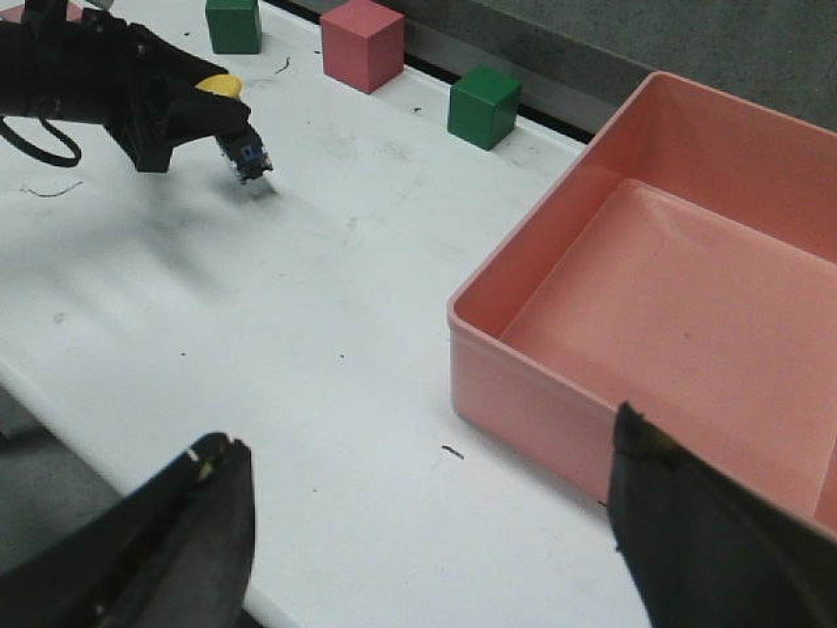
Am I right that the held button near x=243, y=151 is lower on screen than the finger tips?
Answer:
No.
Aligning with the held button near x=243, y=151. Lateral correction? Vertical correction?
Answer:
Lining up the fingers on the held button near x=243, y=151 means moving them 13.8 centimeters to the left and 0.3 centimeters up.
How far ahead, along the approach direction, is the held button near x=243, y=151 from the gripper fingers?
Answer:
Moving straight along its axis, the tool tip reaches the level of the held button near x=243, y=151 after 40.7 centimeters.
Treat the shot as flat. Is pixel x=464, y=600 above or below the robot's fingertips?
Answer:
Pixel x=464, y=600 appears below the robot's fingertips in the shot.
